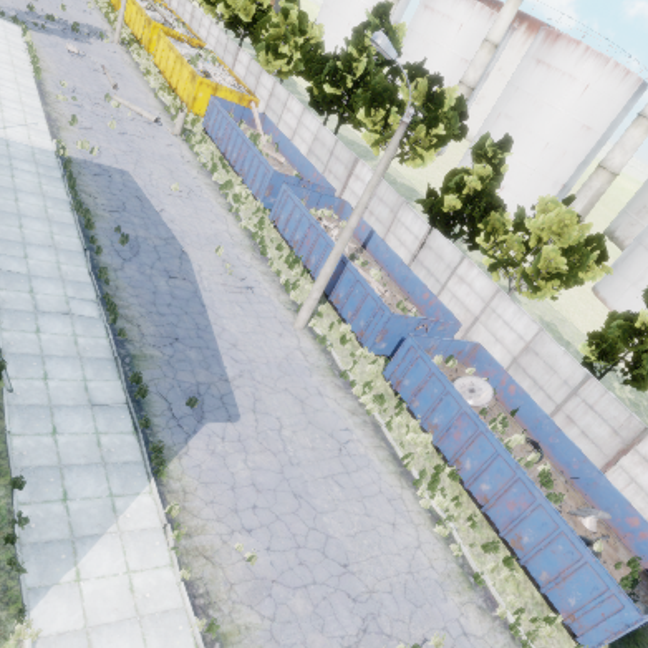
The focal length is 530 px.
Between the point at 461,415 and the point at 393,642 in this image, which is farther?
the point at 461,415

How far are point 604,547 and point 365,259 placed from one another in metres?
17.4

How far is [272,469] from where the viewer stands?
14.9 m

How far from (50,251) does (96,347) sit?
5253mm

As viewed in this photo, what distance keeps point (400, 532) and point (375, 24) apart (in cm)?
3634

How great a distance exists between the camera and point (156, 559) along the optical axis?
11.0 metres

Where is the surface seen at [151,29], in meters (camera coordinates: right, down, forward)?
(-15.16, -25.18, 49.24)

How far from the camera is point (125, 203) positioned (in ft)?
80.5

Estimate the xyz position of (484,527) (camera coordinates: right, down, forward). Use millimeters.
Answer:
(5296, 6794, 17110)

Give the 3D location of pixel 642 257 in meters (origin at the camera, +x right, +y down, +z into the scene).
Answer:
(28.44, -5.55, 50.68)

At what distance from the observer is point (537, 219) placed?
28281mm

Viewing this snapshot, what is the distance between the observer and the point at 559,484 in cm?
1899

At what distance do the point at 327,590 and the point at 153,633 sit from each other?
4.41m

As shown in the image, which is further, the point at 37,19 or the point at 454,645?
the point at 37,19

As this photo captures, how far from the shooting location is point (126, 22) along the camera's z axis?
183 feet

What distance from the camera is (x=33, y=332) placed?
49.5ft

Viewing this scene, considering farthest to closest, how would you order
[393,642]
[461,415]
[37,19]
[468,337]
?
[37,19]
[468,337]
[461,415]
[393,642]

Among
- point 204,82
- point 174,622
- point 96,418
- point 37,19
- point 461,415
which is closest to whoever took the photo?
point 174,622

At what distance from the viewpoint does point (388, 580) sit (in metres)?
13.4

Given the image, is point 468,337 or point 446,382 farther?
point 468,337

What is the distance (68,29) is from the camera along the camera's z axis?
4489 centimetres

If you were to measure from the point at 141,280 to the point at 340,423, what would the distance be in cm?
913

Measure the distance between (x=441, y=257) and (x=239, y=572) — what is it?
857 inches
